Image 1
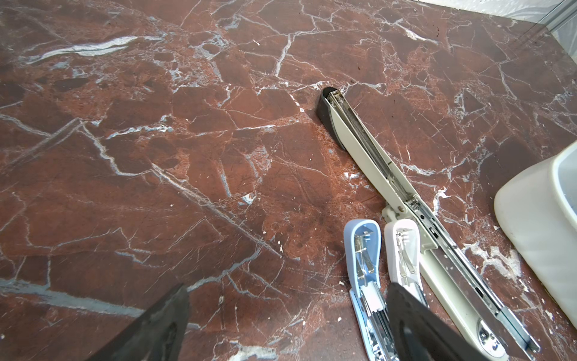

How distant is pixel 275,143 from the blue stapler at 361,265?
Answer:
About 0.137 m
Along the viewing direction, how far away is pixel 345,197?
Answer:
About 0.212 m
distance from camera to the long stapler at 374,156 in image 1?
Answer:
About 0.206 m
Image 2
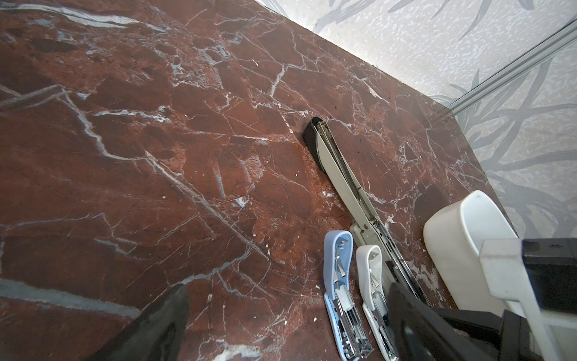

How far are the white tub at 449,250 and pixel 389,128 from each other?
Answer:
About 0.234 m
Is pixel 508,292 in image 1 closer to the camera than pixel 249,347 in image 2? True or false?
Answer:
False
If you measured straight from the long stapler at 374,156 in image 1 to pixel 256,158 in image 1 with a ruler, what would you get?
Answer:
About 0.121 m
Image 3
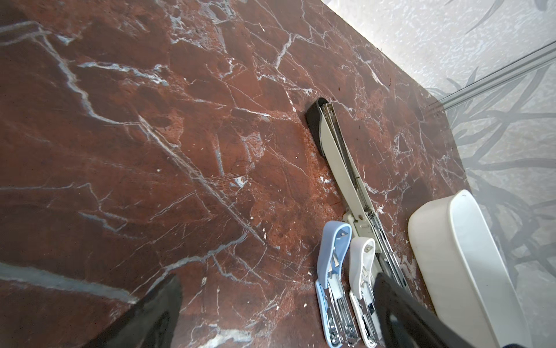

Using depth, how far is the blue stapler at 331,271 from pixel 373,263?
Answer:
About 0.085 m
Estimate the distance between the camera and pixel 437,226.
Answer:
About 0.273 m
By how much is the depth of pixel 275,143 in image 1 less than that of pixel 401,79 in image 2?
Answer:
0.392 m
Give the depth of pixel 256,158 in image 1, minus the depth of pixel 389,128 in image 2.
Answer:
-0.208 m
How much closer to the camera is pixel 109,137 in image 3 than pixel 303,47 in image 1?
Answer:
0.149 m
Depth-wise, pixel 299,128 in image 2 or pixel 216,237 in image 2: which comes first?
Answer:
Pixel 216,237 in image 2
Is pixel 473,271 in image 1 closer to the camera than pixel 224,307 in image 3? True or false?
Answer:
False
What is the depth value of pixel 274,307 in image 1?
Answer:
About 0.163 m
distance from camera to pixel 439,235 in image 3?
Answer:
About 0.268 m
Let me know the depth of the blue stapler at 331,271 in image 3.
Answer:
About 0.182 m
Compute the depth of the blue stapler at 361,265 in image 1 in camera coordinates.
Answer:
About 0.166 m
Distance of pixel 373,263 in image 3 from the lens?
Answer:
About 0.234 m
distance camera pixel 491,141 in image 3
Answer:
About 0.615 m
